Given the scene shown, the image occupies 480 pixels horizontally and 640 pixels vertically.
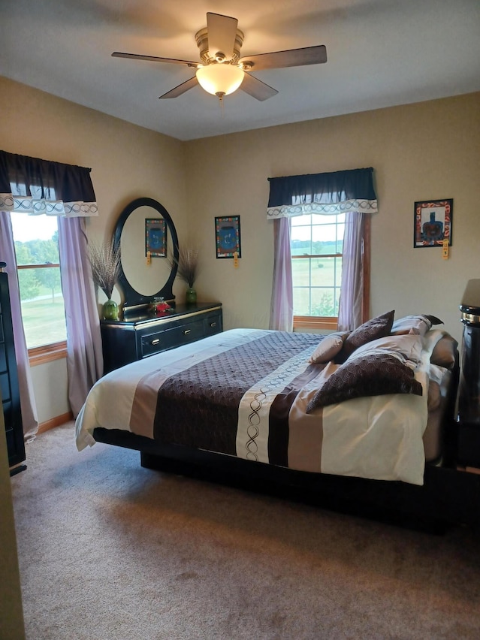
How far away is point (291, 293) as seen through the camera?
481cm

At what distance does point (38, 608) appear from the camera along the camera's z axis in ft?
5.88

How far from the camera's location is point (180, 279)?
17.3 feet

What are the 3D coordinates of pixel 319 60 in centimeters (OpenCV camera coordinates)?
(46, -151, 247)

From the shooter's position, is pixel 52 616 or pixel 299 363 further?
pixel 299 363

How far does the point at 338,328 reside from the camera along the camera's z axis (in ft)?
14.9

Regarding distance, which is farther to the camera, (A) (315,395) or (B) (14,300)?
(B) (14,300)

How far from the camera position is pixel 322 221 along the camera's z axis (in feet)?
15.4

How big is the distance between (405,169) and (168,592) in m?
4.04

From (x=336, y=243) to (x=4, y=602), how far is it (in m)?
4.28

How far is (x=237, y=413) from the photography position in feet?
7.54

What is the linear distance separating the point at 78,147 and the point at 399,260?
128 inches

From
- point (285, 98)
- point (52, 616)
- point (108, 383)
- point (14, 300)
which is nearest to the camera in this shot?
point (52, 616)

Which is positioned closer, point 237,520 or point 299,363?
point 237,520

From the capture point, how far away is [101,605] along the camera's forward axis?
5.90 feet

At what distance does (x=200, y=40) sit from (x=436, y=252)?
2828 millimetres

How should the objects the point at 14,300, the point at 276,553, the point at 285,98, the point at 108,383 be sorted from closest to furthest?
the point at 276,553 → the point at 108,383 → the point at 14,300 → the point at 285,98

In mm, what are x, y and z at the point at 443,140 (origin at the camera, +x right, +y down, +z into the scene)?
(1919, -1695, 4005)

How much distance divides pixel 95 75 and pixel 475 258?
12.0 ft

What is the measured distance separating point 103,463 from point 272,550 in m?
1.49

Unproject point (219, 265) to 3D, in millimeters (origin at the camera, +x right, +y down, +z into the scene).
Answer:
(-251, -673, 5254)

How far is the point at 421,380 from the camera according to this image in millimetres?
2007

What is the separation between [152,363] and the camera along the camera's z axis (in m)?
2.97
